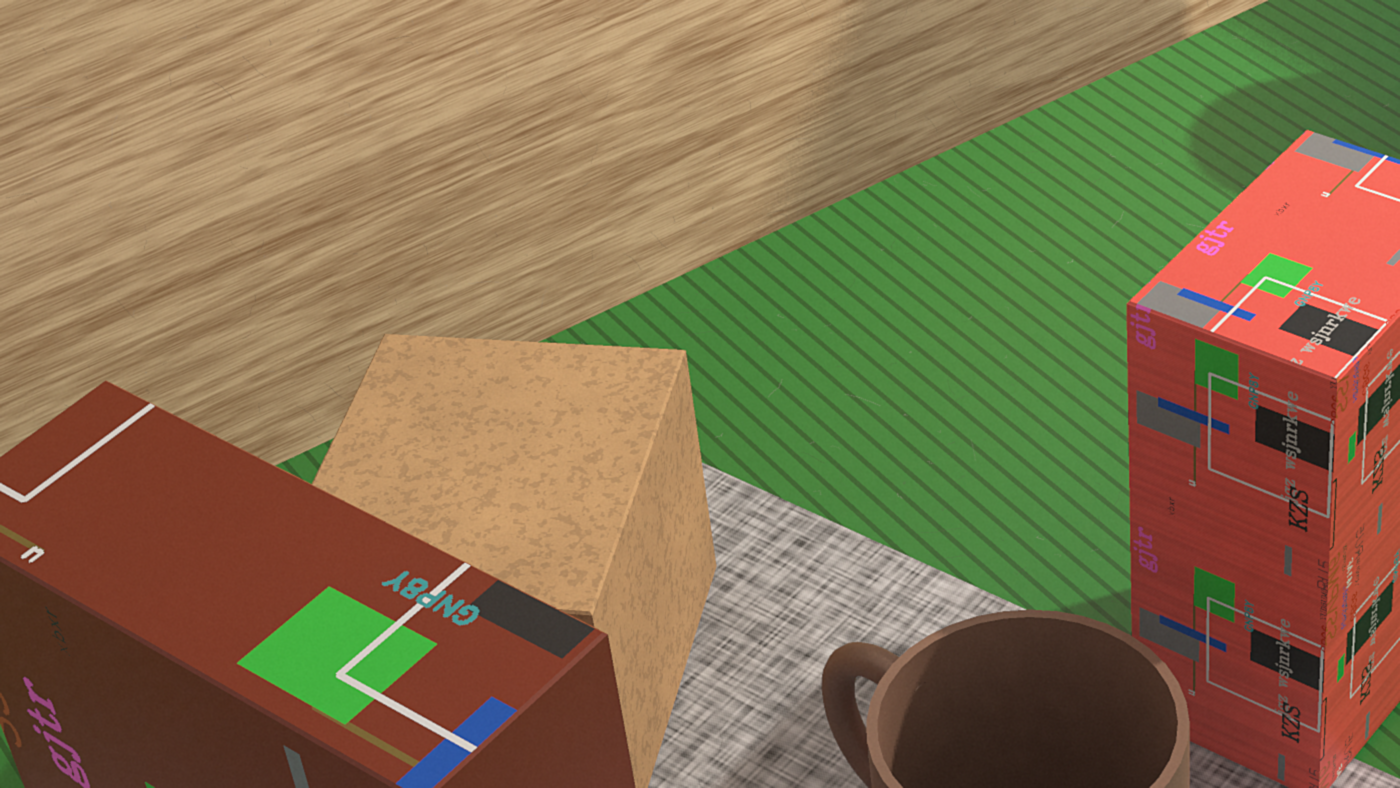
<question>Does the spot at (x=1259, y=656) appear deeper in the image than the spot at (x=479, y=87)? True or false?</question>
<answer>False.</answer>
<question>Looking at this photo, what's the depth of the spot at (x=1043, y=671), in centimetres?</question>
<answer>80.2 centimeters.</answer>
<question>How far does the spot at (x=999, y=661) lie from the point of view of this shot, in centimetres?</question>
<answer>80.0 centimeters.</answer>
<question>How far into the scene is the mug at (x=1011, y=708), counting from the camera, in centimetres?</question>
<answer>81.3 centimeters.</answer>
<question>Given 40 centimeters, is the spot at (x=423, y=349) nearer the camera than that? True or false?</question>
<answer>False.</answer>
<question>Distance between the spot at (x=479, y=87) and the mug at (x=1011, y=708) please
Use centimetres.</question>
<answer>54.6 centimeters.</answer>
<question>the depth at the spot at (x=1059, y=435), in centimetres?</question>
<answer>98.4 centimeters.</answer>
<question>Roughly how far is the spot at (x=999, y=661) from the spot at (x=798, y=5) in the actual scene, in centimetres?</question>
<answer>61.0 centimeters.</answer>
